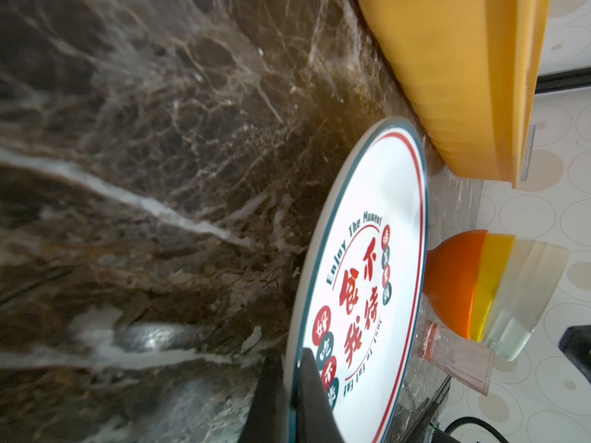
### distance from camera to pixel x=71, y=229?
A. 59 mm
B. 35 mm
A

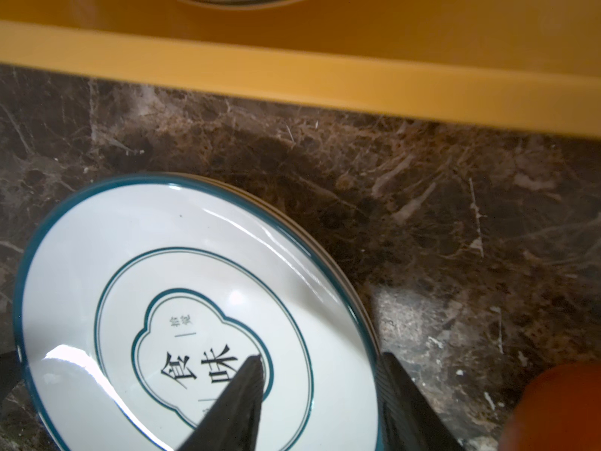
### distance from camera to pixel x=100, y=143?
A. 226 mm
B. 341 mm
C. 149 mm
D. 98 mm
C

